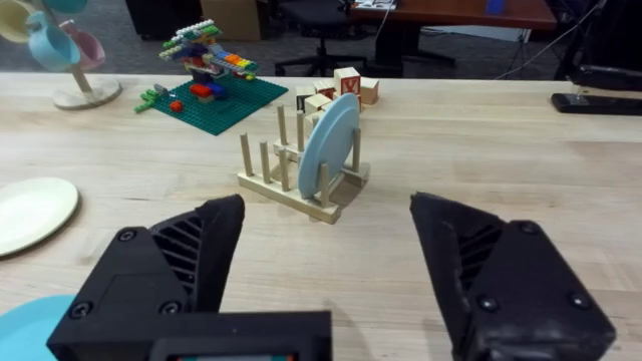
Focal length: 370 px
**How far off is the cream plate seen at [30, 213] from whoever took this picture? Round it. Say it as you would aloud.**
forty centimetres

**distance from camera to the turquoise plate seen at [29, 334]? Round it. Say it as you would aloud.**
twenty-nine centimetres

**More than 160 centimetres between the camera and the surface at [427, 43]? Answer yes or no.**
yes

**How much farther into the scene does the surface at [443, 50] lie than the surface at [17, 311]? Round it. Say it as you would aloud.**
two hundred fifty centimetres

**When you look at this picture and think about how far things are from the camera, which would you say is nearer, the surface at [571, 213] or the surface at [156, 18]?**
the surface at [571, 213]

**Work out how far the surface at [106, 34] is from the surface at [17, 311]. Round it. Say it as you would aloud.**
three hundred forty-eight centimetres

